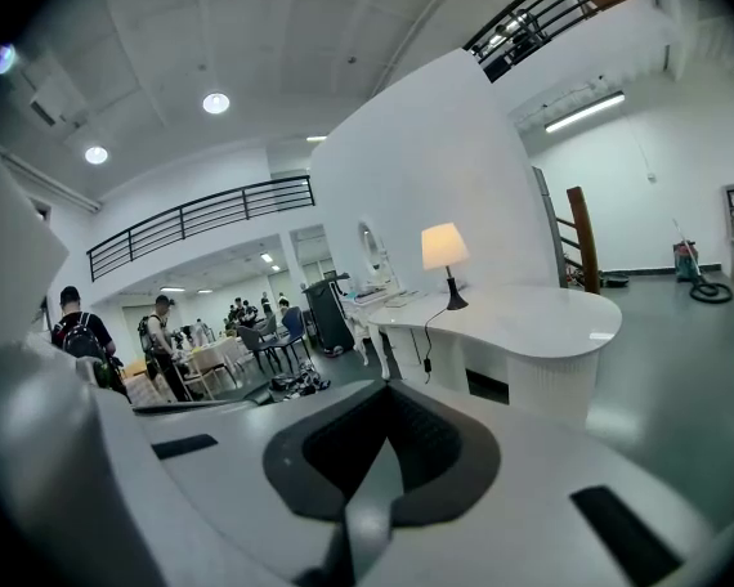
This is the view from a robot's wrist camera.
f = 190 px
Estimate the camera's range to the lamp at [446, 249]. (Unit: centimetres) approx. 71.6 cm
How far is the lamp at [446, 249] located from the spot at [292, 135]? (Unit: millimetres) approx. 5508 mm
